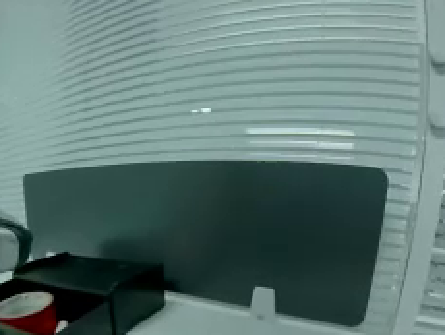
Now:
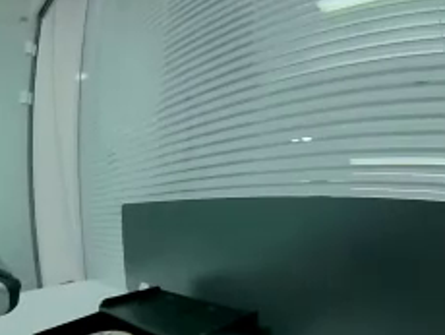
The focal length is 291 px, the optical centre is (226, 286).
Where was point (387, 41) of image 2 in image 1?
[278, 28]
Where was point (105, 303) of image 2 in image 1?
[17, 270]
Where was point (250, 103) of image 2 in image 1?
[153, 76]
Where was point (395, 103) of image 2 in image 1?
[280, 82]
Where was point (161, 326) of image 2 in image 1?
[76, 282]
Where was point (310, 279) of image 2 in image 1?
[208, 232]
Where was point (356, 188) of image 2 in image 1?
[246, 154]
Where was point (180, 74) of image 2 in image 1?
[86, 44]
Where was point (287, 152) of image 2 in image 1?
[186, 121]
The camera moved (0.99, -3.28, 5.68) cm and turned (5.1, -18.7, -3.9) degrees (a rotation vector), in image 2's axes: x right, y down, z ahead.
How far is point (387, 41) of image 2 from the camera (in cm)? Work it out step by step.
Match in image 1: (278, 28)
Lens distortion: too large to triangulate
Estimated depth: about 29.5 cm
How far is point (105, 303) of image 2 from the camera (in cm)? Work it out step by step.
Match in image 1: (17, 270)
Lens distortion: too large to triangulate
Estimated depth: about 49.5 cm
